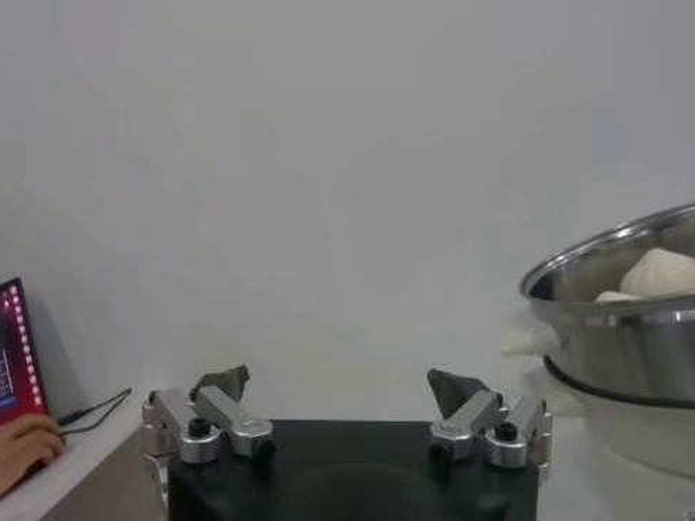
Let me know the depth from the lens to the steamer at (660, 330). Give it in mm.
Looks like 299mm.
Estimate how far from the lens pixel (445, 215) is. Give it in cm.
It's 69.6cm away.
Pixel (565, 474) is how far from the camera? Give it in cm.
Looks like 50.9cm.
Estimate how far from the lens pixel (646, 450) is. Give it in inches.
13.5in, roughly.
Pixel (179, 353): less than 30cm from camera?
No
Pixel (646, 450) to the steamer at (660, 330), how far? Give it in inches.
It comes to 4.1in.
